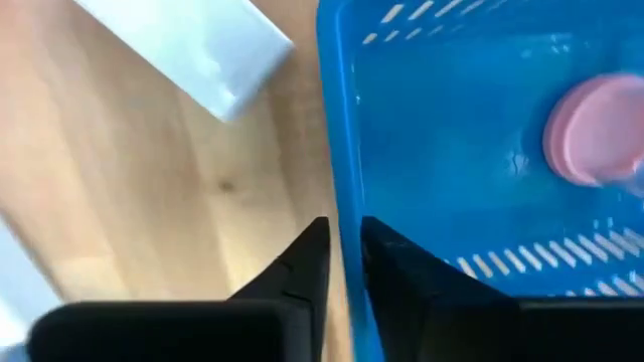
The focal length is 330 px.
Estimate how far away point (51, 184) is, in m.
0.12
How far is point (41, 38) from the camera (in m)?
0.11
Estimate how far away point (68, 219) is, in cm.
12.9
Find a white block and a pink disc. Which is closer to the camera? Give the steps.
White block: at (191, 40), depth ≈ 10.0 cm
Pink disc: at (594, 131), depth ≈ 12.4 cm
Depths: 10.0 < 12.4
Answer: white block
